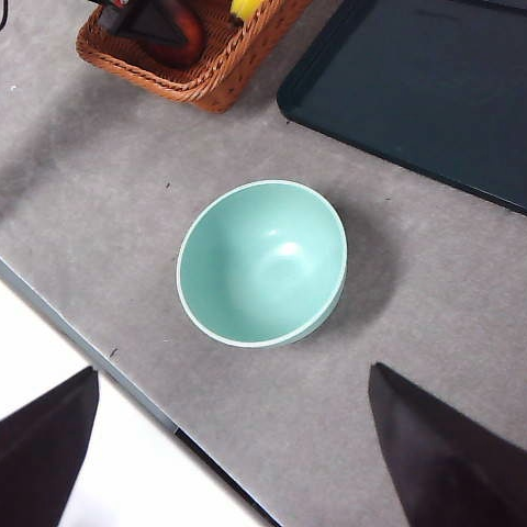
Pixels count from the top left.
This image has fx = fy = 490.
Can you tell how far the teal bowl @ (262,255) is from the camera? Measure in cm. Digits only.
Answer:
37.6
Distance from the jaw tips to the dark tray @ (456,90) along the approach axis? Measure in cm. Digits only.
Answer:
29.4
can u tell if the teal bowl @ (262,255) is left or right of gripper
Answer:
right
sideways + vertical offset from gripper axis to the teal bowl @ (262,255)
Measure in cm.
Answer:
right by 2.2, then down by 5.9
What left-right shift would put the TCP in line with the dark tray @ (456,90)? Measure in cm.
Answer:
right by 16.8
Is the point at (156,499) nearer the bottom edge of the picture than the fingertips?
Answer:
yes
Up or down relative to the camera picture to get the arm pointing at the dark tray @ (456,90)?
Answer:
up
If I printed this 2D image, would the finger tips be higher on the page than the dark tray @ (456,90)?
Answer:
no
